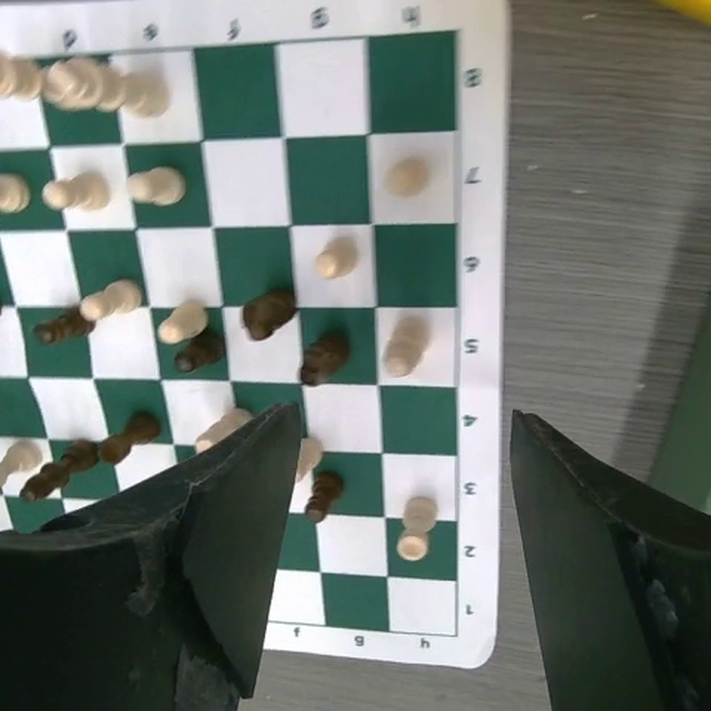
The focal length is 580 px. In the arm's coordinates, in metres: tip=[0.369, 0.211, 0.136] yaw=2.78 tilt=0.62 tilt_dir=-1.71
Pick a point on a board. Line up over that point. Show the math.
Board: pixel (299, 99)
Going straight down, the gripper lands at: (447, 324)
Gap right in the picture ≈ -0.064 m
Gap up in the picture ≈ 0.095 m
Picture right, in the arm's axes = (cos(yaw), sin(yaw)) = (cos(2.78), sin(2.78)) = (-0.935, 0.354)
Picture up, in the arm's axes = (-sin(yaw), cos(yaw)) = (-0.354, -0.935)
Move = gap right · picture right + gap up · picture up = -0.064 · (-0.935, 0.354) + 0.095 · (-0.354, -0.935) = (0.026, -0.111) m
Goal = tip + move = (0.369, 0.211) + (0.026, -0.111) = (0.395, 0.100) m
Distance to move = √(0.026² + (-0.111)²) = 0.114 m
Lined up before moving (within 0.02 m)? 0.114 ≥ 0.02, so no
